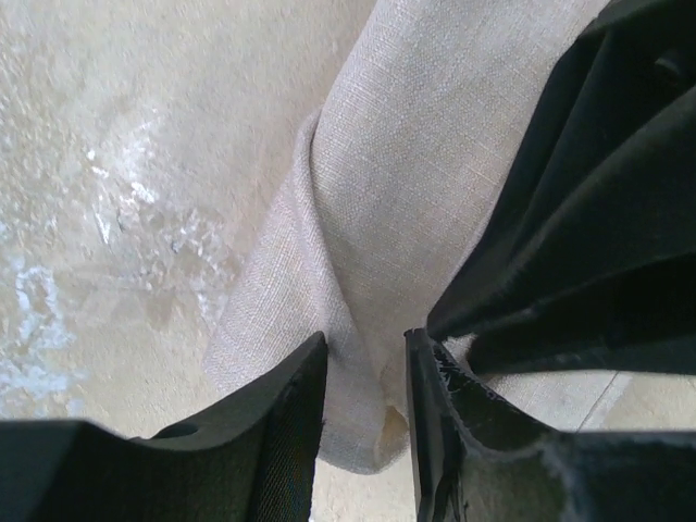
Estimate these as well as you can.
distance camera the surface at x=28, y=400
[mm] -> 182
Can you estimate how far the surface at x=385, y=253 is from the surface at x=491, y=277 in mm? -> 72
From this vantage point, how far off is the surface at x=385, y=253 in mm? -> 164
